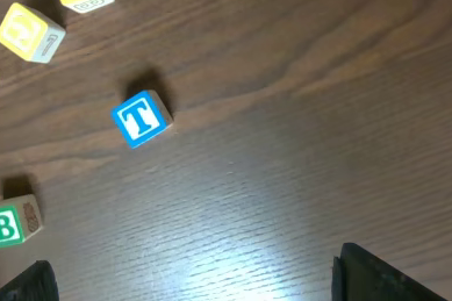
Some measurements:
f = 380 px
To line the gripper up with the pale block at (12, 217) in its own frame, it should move 132 mm to the left and 96 mm down.
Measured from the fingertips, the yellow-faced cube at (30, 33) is 227 mm away.
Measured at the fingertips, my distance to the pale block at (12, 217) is 230 mm.
